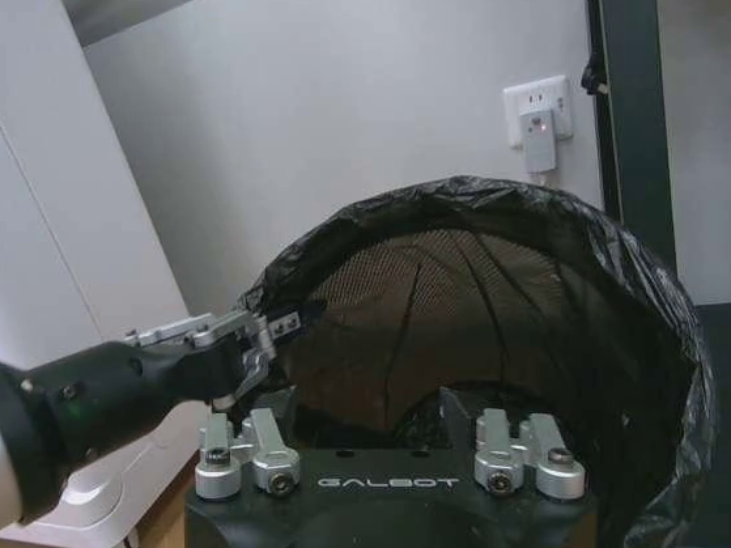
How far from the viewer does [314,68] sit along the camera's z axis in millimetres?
770

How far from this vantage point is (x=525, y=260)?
308mm

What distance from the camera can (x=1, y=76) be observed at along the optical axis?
0.526m

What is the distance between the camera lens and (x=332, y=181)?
2.759 ft

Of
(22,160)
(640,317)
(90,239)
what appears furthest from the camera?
(90,239)

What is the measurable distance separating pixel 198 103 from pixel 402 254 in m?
0.653

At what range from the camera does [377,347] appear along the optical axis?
0.354 m

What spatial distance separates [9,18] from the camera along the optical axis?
54.1cm

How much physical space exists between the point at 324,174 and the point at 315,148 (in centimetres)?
4.4

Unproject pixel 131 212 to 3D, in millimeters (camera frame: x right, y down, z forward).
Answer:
(-307, -81, 660)

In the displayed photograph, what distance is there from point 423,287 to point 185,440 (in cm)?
55.6

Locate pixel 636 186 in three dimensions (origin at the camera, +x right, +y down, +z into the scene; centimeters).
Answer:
(23.2, -7.5, 44.8)

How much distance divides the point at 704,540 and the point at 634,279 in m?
0.321

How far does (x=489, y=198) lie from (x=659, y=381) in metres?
0.127

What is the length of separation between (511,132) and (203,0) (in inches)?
19.97

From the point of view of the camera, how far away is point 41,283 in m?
0.539

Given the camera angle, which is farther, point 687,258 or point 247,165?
point 247,165

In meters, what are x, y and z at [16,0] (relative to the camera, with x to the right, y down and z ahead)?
(-0.383, -0.301, 0.551)

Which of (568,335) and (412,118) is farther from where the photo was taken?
(412,118)

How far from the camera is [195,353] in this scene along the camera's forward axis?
0.235 metres

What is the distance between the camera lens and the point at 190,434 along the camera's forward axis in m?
0.752

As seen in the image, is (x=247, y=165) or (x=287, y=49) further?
(x=247, y=165)

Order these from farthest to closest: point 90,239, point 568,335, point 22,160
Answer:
point 90,239 → point 22,160 → point 568,335
